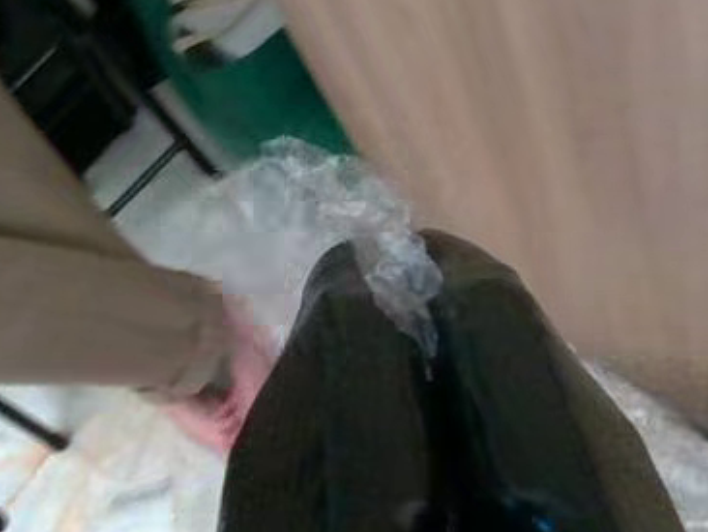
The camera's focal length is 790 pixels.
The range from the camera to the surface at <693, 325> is 51.4 centimetres.
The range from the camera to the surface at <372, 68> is 60.1 centimetres.
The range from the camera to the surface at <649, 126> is 38.8 centimetres.
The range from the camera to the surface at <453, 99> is 53.4 centimetres.
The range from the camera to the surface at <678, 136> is 37.6 centimetres.
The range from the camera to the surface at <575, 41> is 38.0 centimetres.
